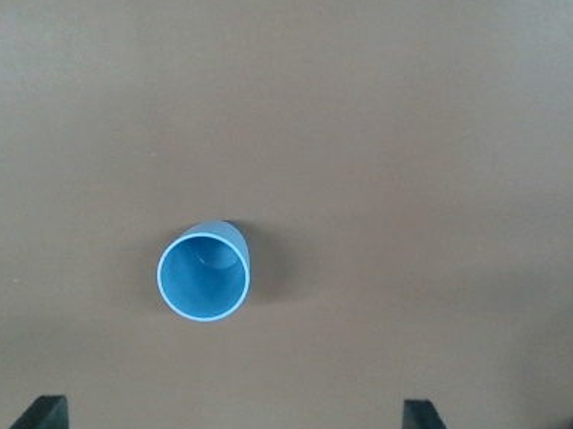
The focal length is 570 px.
Say the depth of pixel [434, 109]. Answer: Along the camera's viewing axis, pixel [434, 109] is 55.9 centimetres out.
Pixel [175, 298] closer than 30 centimetres to the lens? True or false? Answer: false
100 centimetres — is pixel [372, 80] closer than that to the camera? True or false? Answer: true
How far away from the viewer does pixel [27, 212] sit? Answer: Along the camera's viewing axis, pixel [27, 212] is 58.3 centimetres out.
How distant is pixel [84, 193] from pixel [434, 109]? Answer: Measured in 3D, the distance from pixel [434, 109] to pixel [84, 193] is 36.2 centimetres.
Quick sanity check: pixel [84, 193] more than 110 centimetres out from the camera? True or false? Answer: false
Let me know the depth of pixel [184, 141]. Answer: Pixel [184, 141] appears at a camera distance of 56.8 centimetres.
